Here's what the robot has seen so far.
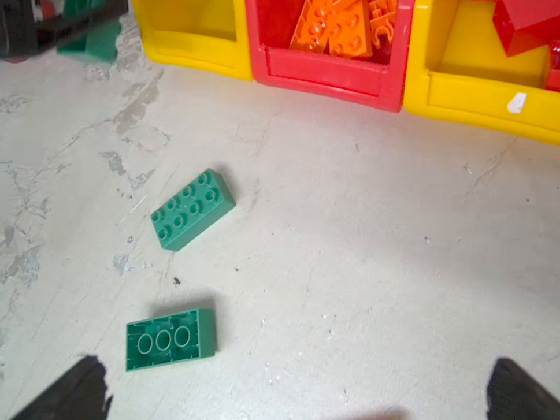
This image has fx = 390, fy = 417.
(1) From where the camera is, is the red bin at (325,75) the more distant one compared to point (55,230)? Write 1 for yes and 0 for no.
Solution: 0
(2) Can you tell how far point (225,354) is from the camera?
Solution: 29.9 cm
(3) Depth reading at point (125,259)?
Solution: 35.4 cm
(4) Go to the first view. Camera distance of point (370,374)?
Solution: 25.8 cm
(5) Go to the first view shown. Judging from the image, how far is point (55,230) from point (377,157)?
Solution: 31.5 cm
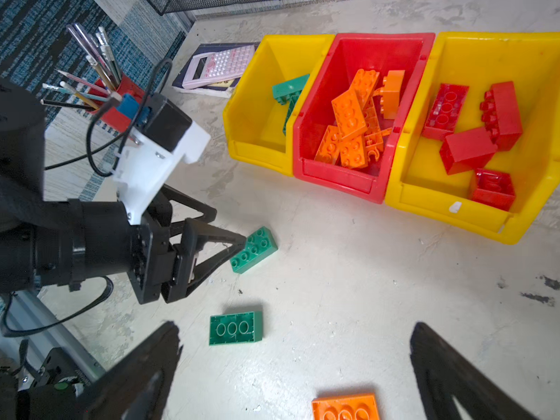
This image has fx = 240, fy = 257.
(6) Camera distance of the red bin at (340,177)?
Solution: 28.1 cm
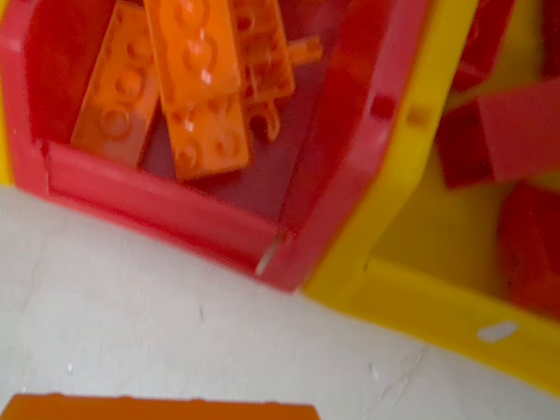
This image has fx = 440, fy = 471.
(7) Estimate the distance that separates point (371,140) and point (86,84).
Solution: 11.9 cm
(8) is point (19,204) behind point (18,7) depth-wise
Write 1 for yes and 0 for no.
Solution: 1
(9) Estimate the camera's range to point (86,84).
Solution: 17.8 cm
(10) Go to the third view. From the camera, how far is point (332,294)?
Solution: 17.3 cm
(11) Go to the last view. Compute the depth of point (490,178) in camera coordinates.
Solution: 19.4 cm
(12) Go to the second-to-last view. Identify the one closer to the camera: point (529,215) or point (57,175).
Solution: point (529,215)
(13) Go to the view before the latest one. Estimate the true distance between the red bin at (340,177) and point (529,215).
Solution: 17.1 cm
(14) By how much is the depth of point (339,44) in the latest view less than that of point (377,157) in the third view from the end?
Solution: 8.6 cm
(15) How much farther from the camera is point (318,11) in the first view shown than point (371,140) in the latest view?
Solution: 17.6 cm
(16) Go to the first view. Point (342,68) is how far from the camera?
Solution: 26.3 cm
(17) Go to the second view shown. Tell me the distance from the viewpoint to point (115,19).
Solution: 56.1 cm
